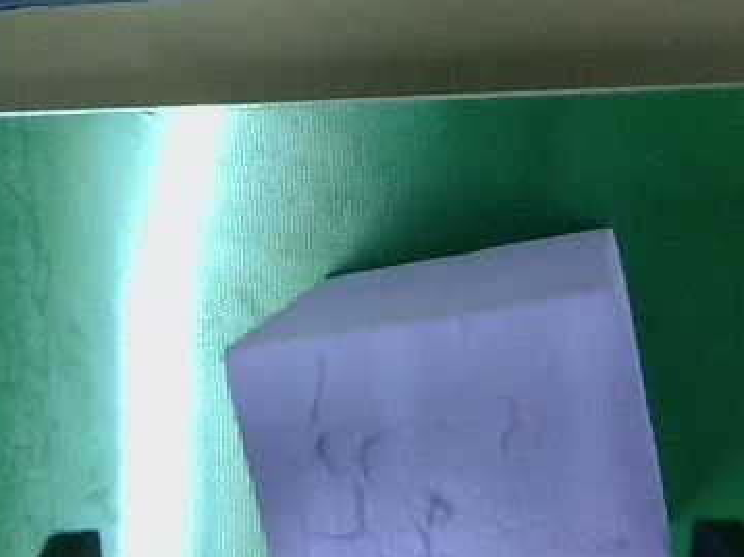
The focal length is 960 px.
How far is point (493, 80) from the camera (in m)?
0.257
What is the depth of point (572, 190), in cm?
18.8
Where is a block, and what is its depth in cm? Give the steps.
Location: (460, 468)
Opposite edges: (265, 534), (657, 461)
Span in the image = √((657 - 265)² + (534 - 461)²) = 399 px
Real span ≈ 5.9 cm
Depth = focal length × real span / span in the image = 960 × 5.9 / 399 = 14.2 cm
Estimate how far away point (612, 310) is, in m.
0.135
